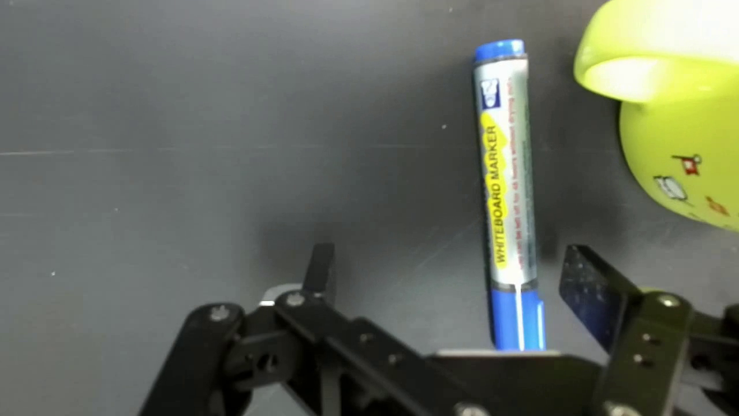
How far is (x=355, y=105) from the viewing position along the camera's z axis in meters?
0.170

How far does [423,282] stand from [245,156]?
92mm

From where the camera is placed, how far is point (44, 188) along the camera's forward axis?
7.13 inches

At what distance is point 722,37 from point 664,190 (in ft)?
0.259

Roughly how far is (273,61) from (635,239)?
0.542 feet

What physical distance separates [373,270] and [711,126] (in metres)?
0.124

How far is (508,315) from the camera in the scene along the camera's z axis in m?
0.168

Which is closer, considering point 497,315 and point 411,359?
point 411,359

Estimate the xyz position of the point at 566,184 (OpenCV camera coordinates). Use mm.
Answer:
(80, -10, 173)

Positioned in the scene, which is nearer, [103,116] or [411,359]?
[411,359]

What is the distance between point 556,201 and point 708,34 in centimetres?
9.2

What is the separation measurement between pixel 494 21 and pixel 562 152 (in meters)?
0.058

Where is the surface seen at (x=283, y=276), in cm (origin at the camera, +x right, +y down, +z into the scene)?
(-3.9, 2.9, 18.6)

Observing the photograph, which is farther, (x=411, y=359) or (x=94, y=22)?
(x=94, y=22)

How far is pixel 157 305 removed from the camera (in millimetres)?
191

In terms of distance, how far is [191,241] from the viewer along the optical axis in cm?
18.4

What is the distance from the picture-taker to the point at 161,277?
0.616 ft

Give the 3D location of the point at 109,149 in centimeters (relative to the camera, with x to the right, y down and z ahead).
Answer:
(-10.9, -2.5, 17.7)

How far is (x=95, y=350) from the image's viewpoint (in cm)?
19.6

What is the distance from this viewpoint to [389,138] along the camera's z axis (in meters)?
0.172

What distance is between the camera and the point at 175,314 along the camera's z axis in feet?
0.627
